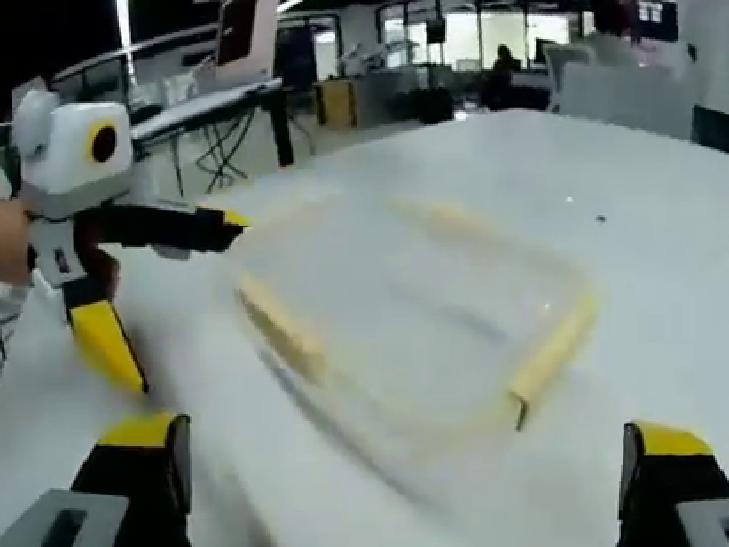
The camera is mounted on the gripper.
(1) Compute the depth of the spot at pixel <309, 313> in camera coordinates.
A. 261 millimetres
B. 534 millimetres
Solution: A. 261 millimetres
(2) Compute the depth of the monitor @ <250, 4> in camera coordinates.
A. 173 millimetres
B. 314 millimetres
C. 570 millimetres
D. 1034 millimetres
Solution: C. 570 millimetres
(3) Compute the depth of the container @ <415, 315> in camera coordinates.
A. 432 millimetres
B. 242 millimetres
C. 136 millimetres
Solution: B. 242 millimetres
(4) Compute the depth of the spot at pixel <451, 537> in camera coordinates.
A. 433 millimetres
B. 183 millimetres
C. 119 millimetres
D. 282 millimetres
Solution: C. 119 millimetres
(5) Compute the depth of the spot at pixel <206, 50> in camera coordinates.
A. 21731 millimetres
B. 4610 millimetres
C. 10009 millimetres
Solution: B. 4610 millimetres
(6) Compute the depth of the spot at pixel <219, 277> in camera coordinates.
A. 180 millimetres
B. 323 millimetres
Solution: B. 323 millimetres
